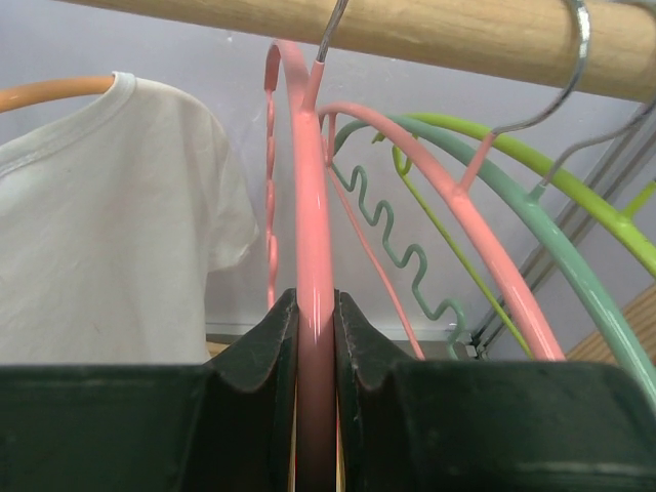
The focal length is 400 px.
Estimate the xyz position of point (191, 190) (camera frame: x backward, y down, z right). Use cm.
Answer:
(-33.4, -5.0, -10.9)

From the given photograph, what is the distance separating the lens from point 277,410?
70 millimetres

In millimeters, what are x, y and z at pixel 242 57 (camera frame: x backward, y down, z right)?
(-387, -186, -77)

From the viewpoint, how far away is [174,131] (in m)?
0.297

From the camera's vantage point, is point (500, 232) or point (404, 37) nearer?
point (404, 37)

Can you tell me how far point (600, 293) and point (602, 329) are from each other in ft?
0.046

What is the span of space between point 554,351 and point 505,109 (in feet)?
1.196

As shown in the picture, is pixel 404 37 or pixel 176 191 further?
pixel 176 191

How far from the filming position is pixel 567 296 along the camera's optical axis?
1.859ft

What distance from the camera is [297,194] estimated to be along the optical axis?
0.140 meters

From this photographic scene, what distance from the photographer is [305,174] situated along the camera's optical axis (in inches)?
5.57

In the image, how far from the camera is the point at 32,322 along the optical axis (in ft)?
0.784

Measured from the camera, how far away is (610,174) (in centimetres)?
48.0

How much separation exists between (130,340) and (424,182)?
1.217ft

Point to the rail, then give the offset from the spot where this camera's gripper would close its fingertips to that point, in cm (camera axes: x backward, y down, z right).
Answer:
(431,31), offset (2.1, -8.9, 3.7)

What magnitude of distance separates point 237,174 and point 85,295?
0.199 m

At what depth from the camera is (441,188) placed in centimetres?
18.9

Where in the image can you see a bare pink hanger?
(314,205)

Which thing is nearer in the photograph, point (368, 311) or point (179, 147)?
point (179, 147)
